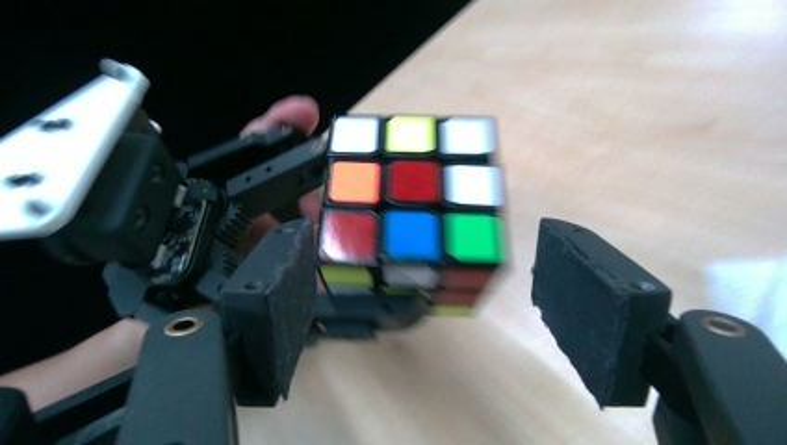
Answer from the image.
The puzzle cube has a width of 2 inches.
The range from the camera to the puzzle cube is 5 inches.
